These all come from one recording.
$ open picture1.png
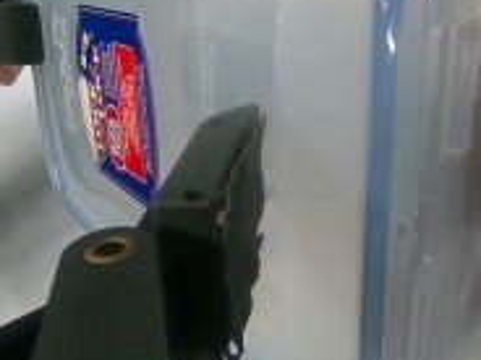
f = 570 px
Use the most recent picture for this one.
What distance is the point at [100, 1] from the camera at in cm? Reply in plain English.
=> The point at [100, 1] appears at a camera distance of 17.6cm.
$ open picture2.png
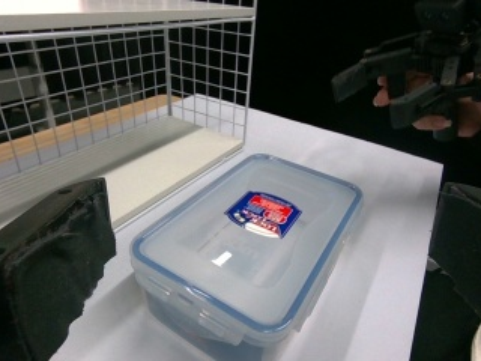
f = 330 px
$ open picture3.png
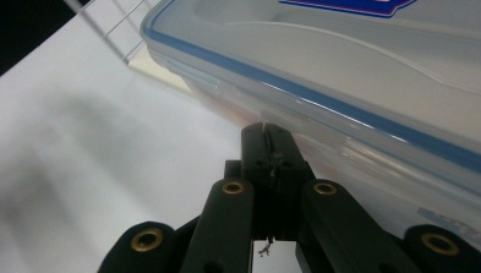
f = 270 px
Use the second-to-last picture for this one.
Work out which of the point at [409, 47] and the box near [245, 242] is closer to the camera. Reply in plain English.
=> Of the box near [245, 242] and the point at [409, 47], the one nearer the lens is the box near [245, 242].
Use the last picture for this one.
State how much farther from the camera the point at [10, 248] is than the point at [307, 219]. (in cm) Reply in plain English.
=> Relative to the point at [307, 219], the point at [10, 248] is further back by 12.2cm.
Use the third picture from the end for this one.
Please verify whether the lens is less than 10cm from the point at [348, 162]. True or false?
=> true
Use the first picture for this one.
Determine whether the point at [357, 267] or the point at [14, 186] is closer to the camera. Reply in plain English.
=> Looking at the point at [357, 267] and the point at [14, 186], the camera sits closer to the point at [357, 267].
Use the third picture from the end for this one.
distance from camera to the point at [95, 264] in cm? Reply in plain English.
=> The range from the camera to the point at [95, 264] is 6.7cm.
